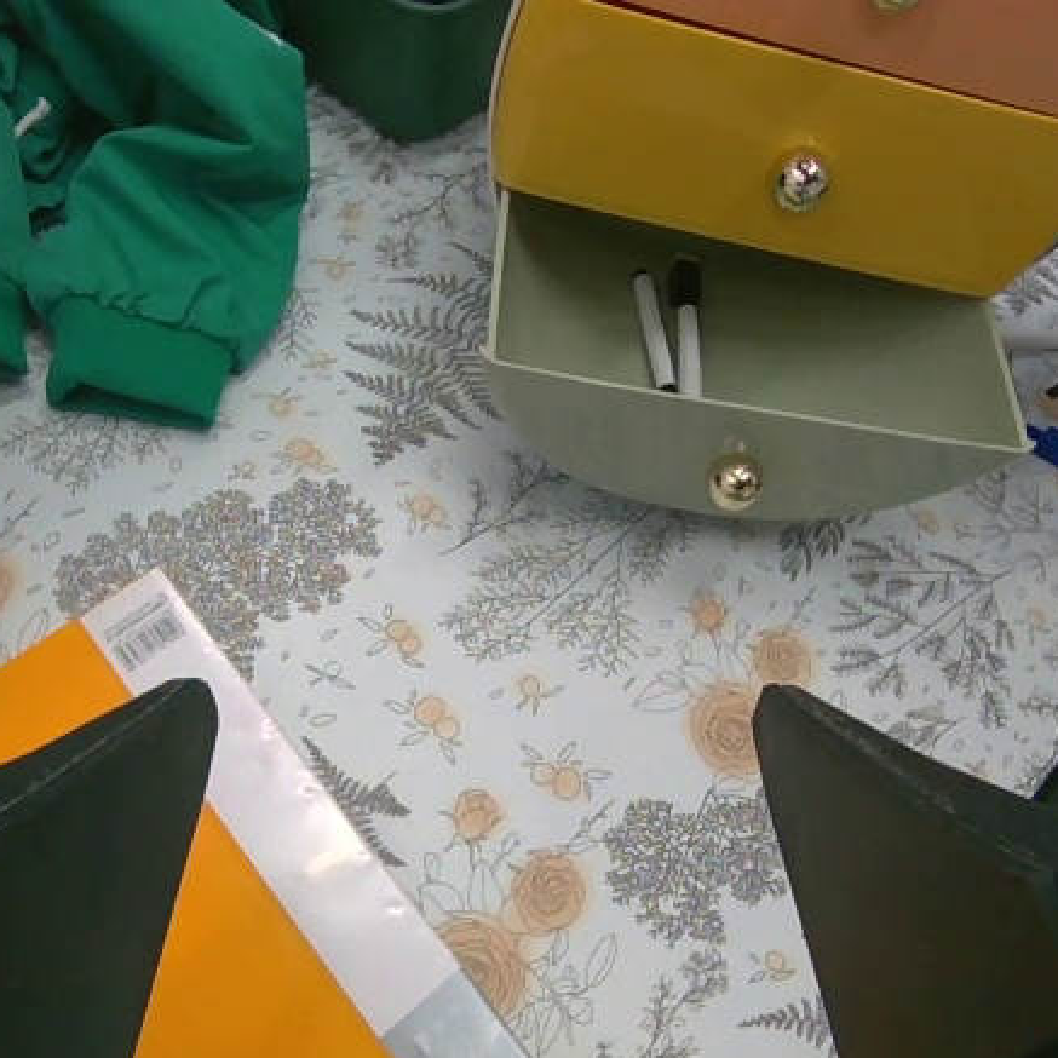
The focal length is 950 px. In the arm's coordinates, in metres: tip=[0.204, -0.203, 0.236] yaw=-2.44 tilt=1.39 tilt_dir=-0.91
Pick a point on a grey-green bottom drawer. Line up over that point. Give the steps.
Grey-green bottom drawer: pixel (858, 388)
Going straight down, the gripper lands at: (372, 927)
Gap right in the image ≈ 0.201 m
Gap up in the image ≈ 0.235 m
Image right, in the arm's axes = (cos(yaw), sin(yaw)) = (cos(-2.44), sin(-2.44)) = (-0.764, -0.645)
Image up, in the arm's axes = (-sin(yaw), cos(yaw)) = (0.645, -0.764)
Move = gap right × image right + gap up × image up = 0.201 × (-0.764, -0.645) + 0.235 × (0.645, -0.764) = (-0.002, -0.309) m
Target = tip + move = (0.204, -0.203) + (-0.002, -0.309) = (0.202, -0.512) m
Length of the move = √((-0.002)² + (-0.309)²) = 0.309 m
Already lined up (within 0.02 m)? 0.309 ≥ 0.02, so no
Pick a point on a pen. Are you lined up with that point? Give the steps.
Pen: pixel (659, 352)
Going straight down, the gripper lands at: (372, 927)
Gap right in the image ≈ 0.112 m
Gap up in the image ≈ 0.251 m
Image right, in the arm's axes = (cos(yaw), sin(yaw)) = (cos(-2.44), sin(-2.44)) = (-0.764, -0.645)
Image up, in the arm's axes = (-sin(yaw), cos(yaw)) = (0.645, -0.764)
Move = gap right × image right + gap up × image up = 0.112 × (-0.764, -0.645) + 0.251 × (0.645, -0.764) = (0.076, -0.264) m
Target = tip + move = (0.204, -0.203) + (0.076, -0.264) = (0.280, -0.467) m
Length of the move = √(0.076² + (-0.264)²) = 0.275 m
Lined up (within 0.02 m)? 0.275 ≥ 0.02, so no
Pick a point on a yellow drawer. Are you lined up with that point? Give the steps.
Yellow drawer: pixel (633, 115)
Going straight down, the gripper lands at: (372, 927)
Gap right in the image ≈ 0.065 m
Gap up in the image ≈ 0.261 m
Image right, in the arm's axes = (cos(yaw), sin(yaw)) = (cos(-2.44), sin(-2.44)) = (-0.764, -0.645)
Image up, in the arm's axes = (-sin(yaw), cos(yaw)) = (0.645, -0.764)
Move = gap right × image right + gap up × image up = 0.065 × (-0.764, -0.645) + 0.261 × (0.645, -0.764) = (0.119, -0.241) m
Target = tip + move = (0.204, -0.203) + (0.119, -0.241) = (0.323, -0.444) m
Length of the move = √(0.119² + (-0.241)²) = 0.269 m
Lined up (within 0.02 m)? 0.269 ≥ 0.02, so no
